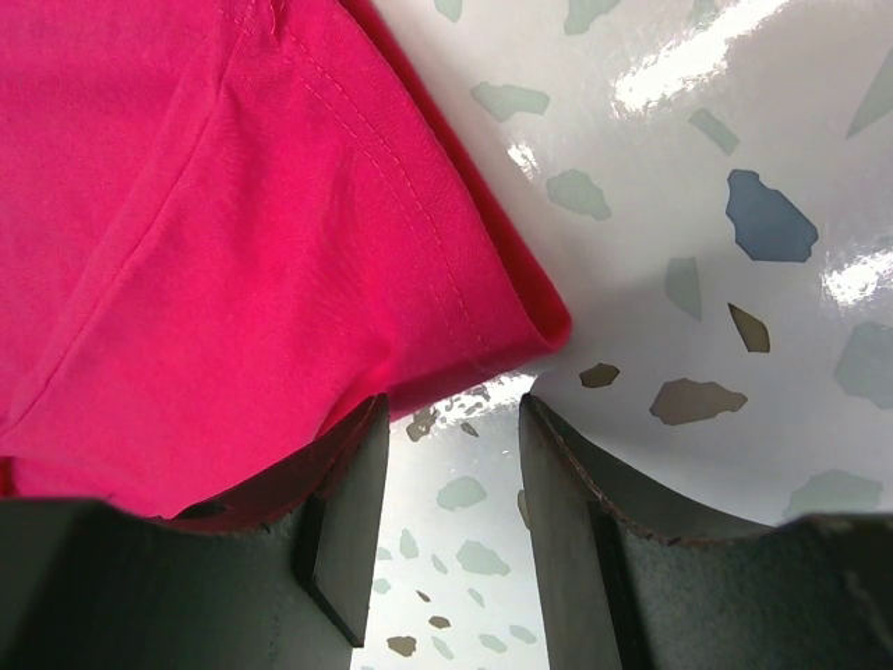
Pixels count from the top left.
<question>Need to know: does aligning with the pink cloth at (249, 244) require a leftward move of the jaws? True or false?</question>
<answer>True</answer>
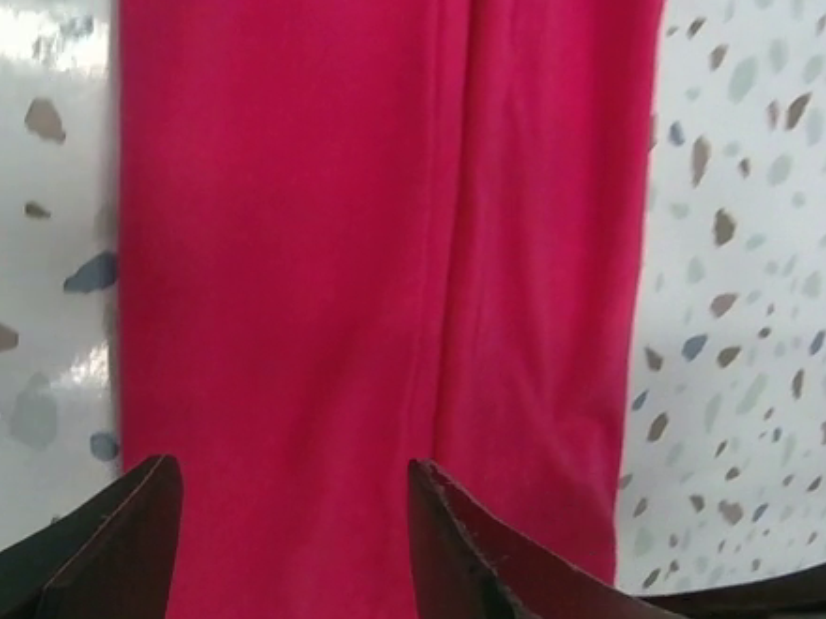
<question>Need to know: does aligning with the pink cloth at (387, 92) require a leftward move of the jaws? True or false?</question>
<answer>False</answer>
